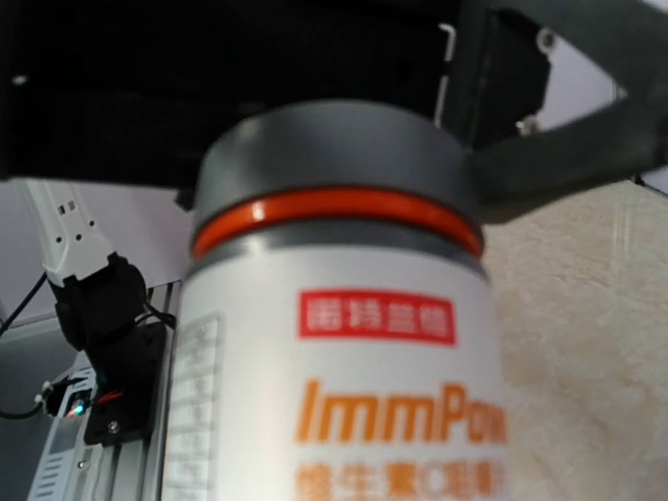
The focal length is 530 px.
Distance of the point at (433, 60) from the lens (centimetres)? Reply in plain English.
The camera's distance to the point at (433, 60) comes out to 12.4 cm.

Where along the depth axis is the point at (601, 404), counting from the camera (centimetres)? Reply in plain English.
The distance between the lens and the point at (601, 404) is 40.5 cm.

Which is further off, the point at (319, 51) or the point at (556, 431)? Reply in plain English.
Of the point at (319, 51) and the point at (556, 431), the one farther from the camera is the point at (556, 431).

